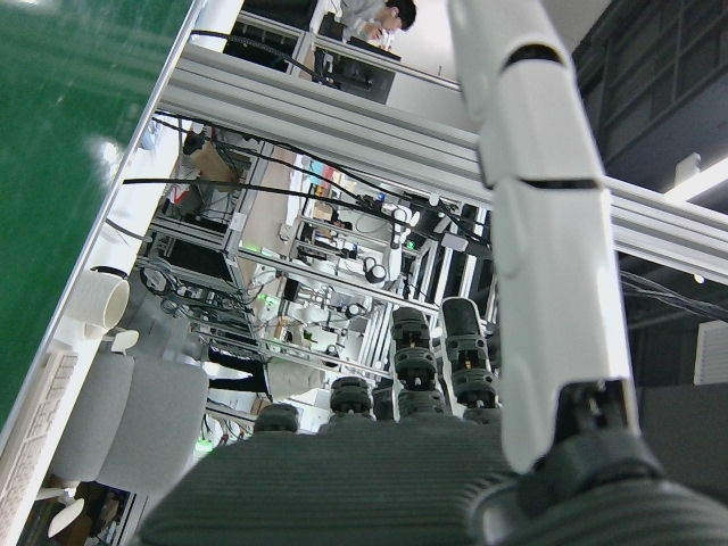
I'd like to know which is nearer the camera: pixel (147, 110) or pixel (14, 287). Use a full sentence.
Of pixel (147, 110) and pixel (14, 287), the one in front from the camera's view is pixel (14, 287).

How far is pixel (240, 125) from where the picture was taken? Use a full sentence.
The z-distance from the camera to pixel (240, 125) is 49.3 centimetres.

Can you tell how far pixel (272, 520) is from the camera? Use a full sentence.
As far as I can tell, pixel (272, 520) is 8.1 centimetres from the camera.

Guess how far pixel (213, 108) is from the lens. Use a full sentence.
Pixel (213, 108) appears at a camera distance of 48.8 centimetres.

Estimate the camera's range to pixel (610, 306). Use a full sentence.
The range from the camera to pixel (610, 306) is 8.2 centimetres.

